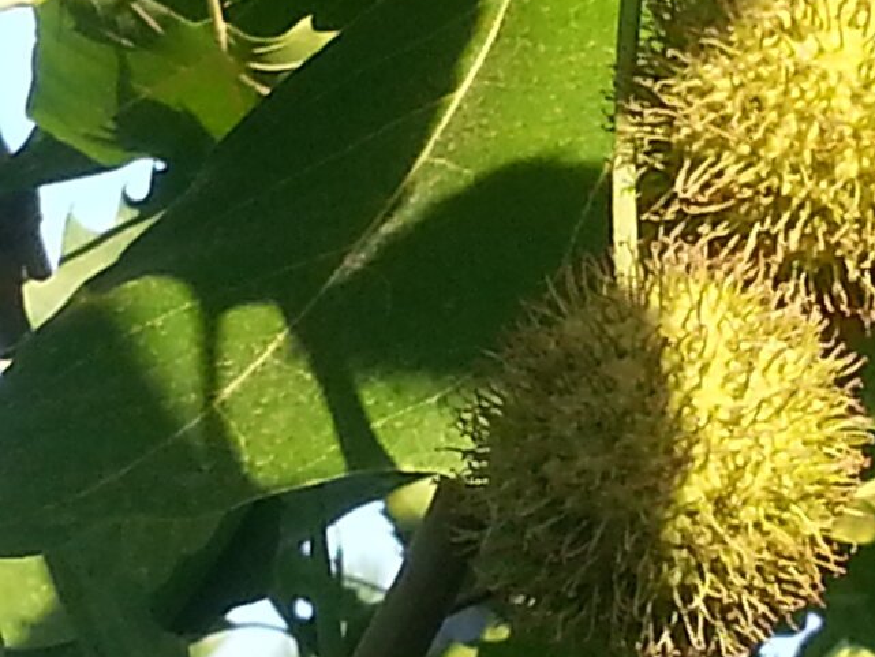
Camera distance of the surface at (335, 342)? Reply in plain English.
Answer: 0.243 m or so.
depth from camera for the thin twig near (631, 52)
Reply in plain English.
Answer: 0.221 m from the camera.
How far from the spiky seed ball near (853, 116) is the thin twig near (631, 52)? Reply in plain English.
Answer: Best guess: 0.017 m.
